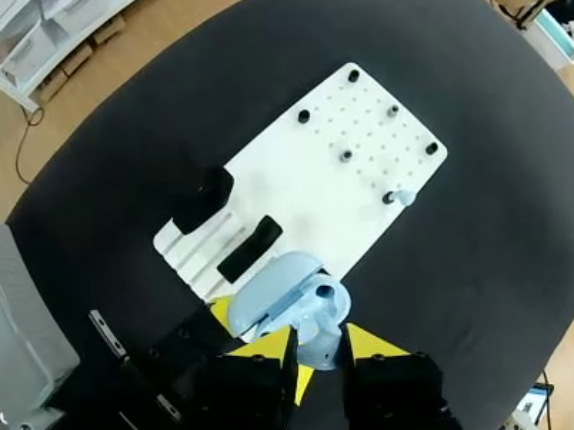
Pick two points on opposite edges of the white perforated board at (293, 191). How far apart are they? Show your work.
Real size ≈ 15.7 cm
Edge pixels: (248, 144), (358, 259)
Size in pixels = sqrt((358 - 248)^2 + (259 - 144)^2) = 159 px
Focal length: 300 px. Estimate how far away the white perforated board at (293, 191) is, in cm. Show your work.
Depth = focal length * real size / size in pixels = 300 * 15.7 / 159 = 29.6 cm
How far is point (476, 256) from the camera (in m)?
0.32
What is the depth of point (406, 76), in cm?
33.8
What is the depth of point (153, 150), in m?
0.28
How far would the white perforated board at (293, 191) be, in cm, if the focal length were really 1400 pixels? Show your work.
Depth = focal length * real size / size in pixels = 1400 * 15.7 / 159 = 138.2 cm
